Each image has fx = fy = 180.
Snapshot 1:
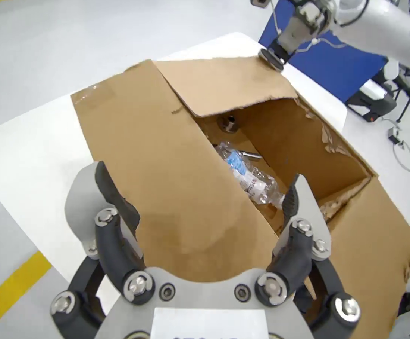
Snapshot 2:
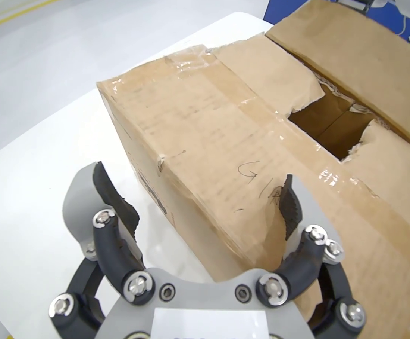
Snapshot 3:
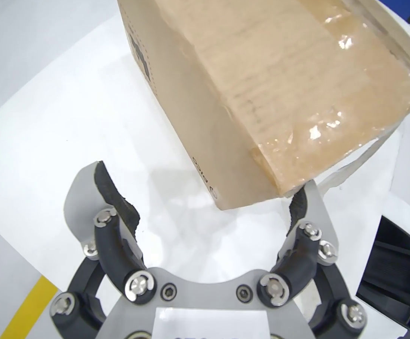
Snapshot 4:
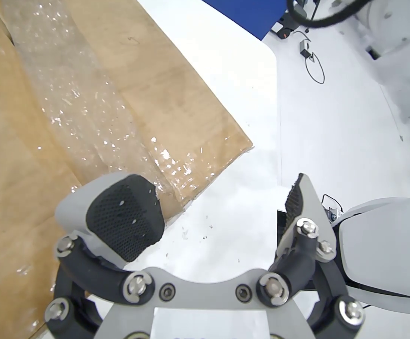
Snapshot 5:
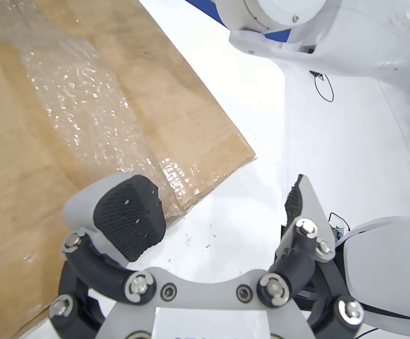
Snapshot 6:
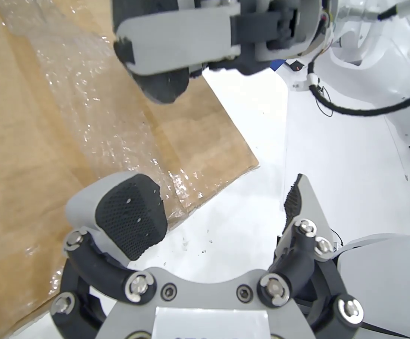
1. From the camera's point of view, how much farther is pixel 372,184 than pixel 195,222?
190.6 centimetres
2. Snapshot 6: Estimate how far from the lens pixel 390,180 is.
253.2 centimetres
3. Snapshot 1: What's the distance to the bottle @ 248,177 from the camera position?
34.1 centimetres
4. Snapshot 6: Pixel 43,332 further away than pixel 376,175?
No
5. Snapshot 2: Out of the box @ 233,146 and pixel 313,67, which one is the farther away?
Pixel 313,67
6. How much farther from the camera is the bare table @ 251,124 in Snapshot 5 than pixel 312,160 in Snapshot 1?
10.6 centimetres
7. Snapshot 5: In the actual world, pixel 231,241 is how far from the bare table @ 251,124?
28.5 centimetres
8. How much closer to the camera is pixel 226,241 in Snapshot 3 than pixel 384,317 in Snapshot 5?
8.4 centimetres
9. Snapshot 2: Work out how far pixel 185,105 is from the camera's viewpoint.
14.6 centimetres
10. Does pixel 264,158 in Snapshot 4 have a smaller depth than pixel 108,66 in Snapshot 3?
No
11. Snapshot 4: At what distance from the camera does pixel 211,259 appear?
29.0 centimetres
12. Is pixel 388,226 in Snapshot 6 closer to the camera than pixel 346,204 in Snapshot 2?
No
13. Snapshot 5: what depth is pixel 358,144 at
216.6 centimetres
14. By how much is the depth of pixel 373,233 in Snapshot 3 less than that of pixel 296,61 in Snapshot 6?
187.5 centimetres
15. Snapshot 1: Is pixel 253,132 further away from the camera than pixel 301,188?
Yes
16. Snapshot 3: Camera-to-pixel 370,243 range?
27.4 centimetres
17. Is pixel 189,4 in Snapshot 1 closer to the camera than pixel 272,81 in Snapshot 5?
No
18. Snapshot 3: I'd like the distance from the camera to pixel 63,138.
24.6 centimetres
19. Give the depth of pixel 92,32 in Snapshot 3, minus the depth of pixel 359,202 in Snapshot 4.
-149.6 centimetres
